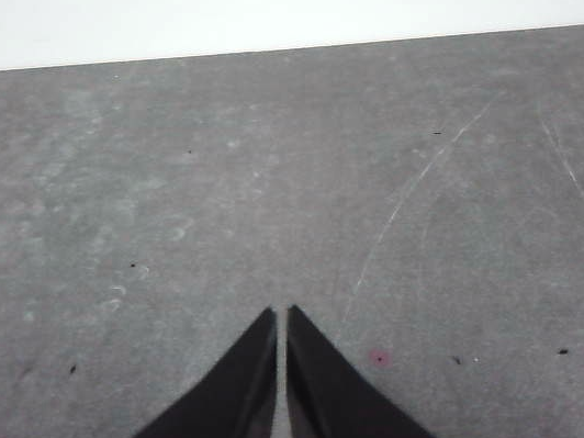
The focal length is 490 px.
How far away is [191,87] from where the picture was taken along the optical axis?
58.4 cm

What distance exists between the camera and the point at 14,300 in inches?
11.91

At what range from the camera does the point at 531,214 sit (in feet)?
1.13

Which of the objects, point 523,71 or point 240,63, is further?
point 240,63

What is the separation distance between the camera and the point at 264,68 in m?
0.62

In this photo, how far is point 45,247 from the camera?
0.34m

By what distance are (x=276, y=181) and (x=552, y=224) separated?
0.653 feet

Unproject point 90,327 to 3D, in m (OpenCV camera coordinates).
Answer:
(-0.115, 0.062, 0.282)

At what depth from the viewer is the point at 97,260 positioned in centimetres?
33.0

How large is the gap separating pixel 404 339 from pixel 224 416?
201 millimetres

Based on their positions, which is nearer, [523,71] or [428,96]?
[428,96]

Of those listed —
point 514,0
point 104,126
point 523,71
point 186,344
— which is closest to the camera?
point 186,344

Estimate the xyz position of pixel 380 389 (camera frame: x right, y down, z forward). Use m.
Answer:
(0.042, 0.081, 0.240)

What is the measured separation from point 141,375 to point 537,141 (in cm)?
36.3

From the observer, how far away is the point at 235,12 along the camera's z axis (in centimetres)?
64.0

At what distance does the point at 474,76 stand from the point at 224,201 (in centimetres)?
34.3

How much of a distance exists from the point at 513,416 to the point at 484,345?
3.9 cm

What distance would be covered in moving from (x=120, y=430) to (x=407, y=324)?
0.501 ft

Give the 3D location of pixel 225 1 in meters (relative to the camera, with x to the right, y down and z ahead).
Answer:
(-0.086, -0.281, 0.631)

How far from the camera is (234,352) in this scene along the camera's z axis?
9.7cm

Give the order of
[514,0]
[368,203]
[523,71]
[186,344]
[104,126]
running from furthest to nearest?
[514,0] > [523,71] > [104,126] > [368,203] > [186,344]

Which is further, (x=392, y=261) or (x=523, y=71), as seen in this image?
(x=523, y=71)

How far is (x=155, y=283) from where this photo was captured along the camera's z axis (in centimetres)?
30.9
